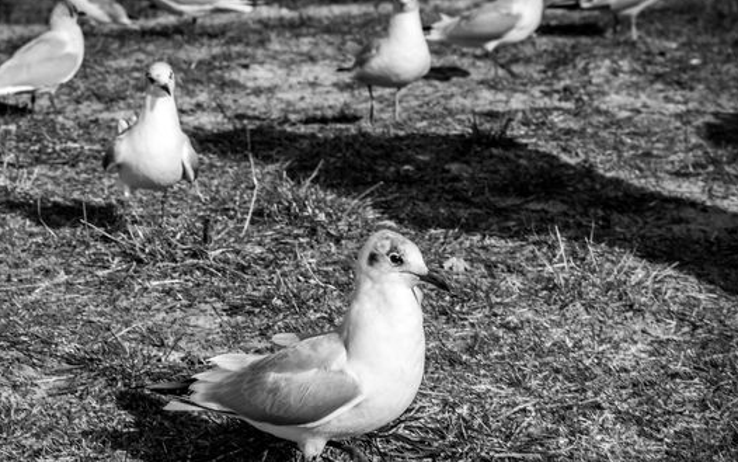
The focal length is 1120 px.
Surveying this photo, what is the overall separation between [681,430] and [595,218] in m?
1.92

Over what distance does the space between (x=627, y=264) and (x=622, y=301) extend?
0.32 meters

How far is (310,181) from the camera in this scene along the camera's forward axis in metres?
5.84

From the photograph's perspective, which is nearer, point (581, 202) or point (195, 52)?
point (581, 202)

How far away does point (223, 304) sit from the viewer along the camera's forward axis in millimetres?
4766

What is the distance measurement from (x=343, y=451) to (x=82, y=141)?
3442 mm

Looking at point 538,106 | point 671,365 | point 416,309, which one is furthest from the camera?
point 538,106

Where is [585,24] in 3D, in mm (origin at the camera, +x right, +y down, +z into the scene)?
(2024, -1930, 10711)

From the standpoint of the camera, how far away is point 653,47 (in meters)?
9.49

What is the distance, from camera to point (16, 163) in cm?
624

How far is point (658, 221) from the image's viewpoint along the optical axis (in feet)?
19.4

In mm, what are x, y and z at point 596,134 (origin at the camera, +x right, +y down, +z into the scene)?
(1419, -603, 7129)

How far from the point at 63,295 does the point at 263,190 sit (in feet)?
4.57

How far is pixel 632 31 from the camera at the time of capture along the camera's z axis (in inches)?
391

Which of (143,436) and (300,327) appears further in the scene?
(300,327)

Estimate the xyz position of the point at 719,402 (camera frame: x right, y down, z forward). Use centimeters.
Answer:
(132, 65, 431)

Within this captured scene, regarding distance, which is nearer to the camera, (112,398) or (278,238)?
(112,398)

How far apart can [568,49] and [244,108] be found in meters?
3.30

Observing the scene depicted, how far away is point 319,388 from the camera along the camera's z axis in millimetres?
3423

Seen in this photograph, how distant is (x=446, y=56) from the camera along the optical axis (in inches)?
363

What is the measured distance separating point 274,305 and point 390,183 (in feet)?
5.45

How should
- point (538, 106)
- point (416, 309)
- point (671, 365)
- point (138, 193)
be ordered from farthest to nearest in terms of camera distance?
point (538, 106) → point (138, 193) → point (671, 365) → point (416, 309)

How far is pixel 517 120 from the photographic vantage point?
24.1ft
